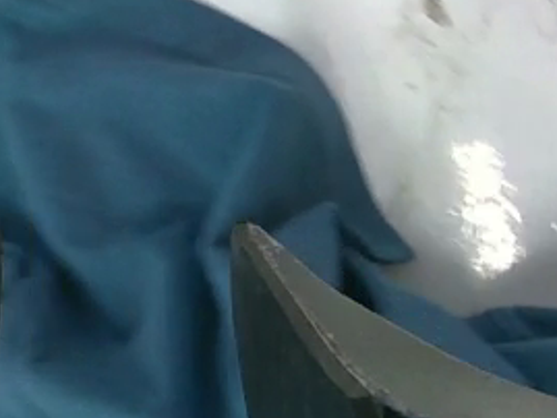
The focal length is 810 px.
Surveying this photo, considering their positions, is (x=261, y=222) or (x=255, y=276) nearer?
(x=255, y=276)

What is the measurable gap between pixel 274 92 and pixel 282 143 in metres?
0.01

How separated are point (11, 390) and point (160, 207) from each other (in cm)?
6.8

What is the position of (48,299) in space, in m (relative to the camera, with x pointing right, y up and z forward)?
(-0.067, -0.027, 0.233)

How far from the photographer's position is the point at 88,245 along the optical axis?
0.788 feet

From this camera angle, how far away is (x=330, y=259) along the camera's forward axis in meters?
0.22

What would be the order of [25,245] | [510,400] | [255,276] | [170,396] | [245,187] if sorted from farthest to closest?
1. [25,245]
2. [245,187]
3. [170,396]
4. [255,276]
5. [510,400]

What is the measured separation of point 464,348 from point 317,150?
7.1cm

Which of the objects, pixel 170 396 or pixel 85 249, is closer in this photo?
pixel 170 396

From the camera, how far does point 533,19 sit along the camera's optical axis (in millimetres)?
258

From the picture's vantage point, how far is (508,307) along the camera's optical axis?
0.27 m

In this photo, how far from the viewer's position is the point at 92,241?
240 mm

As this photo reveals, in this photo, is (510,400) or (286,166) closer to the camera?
(510,400)

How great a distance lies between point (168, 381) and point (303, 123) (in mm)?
85

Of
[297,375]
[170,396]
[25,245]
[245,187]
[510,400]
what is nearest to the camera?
[510,400]

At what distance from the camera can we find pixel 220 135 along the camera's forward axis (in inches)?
9.61

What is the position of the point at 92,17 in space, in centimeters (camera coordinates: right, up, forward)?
(-6.2, 6.4, 26.1)

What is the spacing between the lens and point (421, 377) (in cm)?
8.5

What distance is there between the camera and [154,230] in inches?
9.41

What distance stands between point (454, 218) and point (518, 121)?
0.04 meters

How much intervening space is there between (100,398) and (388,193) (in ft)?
0.38

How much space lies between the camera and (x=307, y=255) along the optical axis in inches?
8.41

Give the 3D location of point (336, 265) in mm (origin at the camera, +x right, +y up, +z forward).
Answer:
(14, -14, 218)
